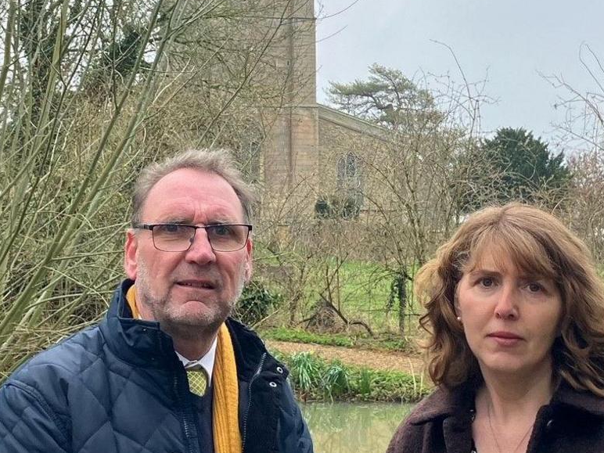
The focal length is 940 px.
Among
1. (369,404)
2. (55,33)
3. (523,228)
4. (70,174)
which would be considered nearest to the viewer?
(523,228)

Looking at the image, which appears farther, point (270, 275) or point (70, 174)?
point (270, 275)

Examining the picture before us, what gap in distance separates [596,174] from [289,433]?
1331cm

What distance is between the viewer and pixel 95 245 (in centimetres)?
621

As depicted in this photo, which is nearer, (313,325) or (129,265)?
(129,265)

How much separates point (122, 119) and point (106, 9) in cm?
93

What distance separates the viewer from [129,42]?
563 centimetres

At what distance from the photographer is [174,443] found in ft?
5.52

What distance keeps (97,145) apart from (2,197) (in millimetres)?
590

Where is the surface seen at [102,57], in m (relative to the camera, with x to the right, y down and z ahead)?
(-1.23, -1.05, 5.88)

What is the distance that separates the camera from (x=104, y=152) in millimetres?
6171

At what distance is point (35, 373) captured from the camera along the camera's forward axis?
1.67 meters

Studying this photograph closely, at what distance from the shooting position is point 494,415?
1819 mm

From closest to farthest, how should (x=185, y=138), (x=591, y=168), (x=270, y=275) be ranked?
(x=185, y=138)
(x=591, y=168)
(x=270, y=275)

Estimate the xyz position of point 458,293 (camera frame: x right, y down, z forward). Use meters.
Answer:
(0.31, 0.13, 1.83)

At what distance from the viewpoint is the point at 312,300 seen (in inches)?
731

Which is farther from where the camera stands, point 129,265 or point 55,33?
point 55,33

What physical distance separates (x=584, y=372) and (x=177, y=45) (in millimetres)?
4455

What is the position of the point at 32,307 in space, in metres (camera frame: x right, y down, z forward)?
(-1.49, 0.45, 5.31)

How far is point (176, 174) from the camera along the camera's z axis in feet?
6.29

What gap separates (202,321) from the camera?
1781 millimetres

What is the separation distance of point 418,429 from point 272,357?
35 cm

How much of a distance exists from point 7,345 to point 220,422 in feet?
13.3
